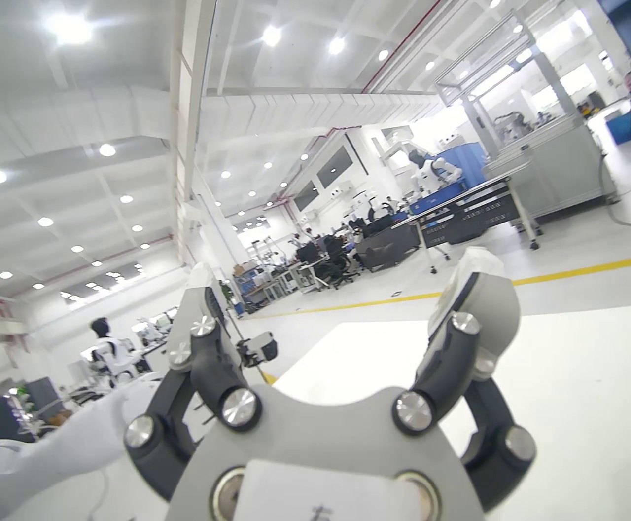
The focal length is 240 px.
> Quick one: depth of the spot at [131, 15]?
2.07 meters.
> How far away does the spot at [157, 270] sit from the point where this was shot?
5.81 meters.
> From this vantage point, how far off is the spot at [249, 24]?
2.73 meters.
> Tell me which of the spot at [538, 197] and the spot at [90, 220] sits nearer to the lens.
The spot at [538, 197].
